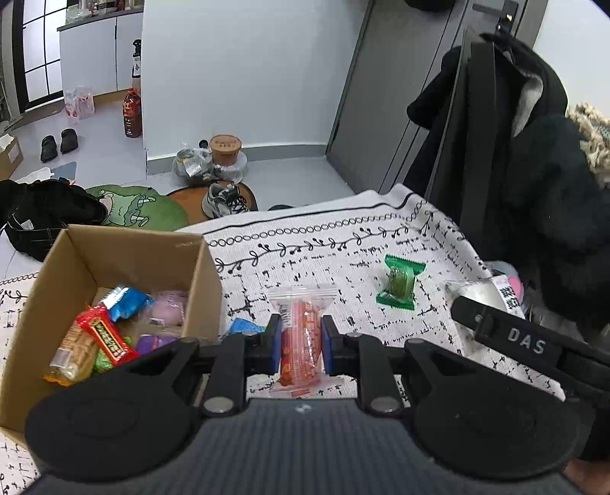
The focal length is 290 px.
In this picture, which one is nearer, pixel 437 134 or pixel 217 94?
pixel 437 134

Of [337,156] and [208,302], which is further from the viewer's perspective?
[337,156]

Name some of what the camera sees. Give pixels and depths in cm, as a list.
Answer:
- blue packet [127, 301]: 23.4 cm
- open cardboard box [205, 274]: 21.7 cm
- green wrapped sweet [398, 282]: 30.9 cm
- red bar [106, 339]: 19.0 cm

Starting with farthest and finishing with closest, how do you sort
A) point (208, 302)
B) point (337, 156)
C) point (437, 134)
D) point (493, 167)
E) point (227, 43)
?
1. point (337, 156)
2. point (227, 43)
3. point (437, 134)
4. point (493, 167)
5. point (208, 302)

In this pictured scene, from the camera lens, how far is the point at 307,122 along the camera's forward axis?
1.305m

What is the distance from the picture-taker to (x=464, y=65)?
1.060 feet

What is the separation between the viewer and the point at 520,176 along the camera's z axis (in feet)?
0.997

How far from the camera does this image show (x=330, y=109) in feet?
4.226

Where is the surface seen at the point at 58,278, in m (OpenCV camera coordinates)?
(-0.228, 0.024, 0.192)

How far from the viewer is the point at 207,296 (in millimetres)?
219

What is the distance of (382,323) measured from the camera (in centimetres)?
29.7

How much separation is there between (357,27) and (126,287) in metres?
1.344

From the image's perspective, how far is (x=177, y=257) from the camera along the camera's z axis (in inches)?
9.07

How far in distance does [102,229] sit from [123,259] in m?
0.038

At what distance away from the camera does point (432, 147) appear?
526mm

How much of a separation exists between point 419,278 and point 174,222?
0.873m

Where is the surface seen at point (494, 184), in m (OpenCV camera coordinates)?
(0.272, -0.097, 0.324)

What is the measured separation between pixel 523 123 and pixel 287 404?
52.7 cm
